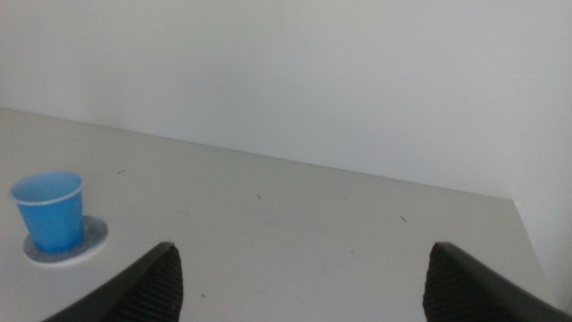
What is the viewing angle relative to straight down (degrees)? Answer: 63°
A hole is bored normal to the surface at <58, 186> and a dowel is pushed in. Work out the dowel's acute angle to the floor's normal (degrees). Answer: 33°
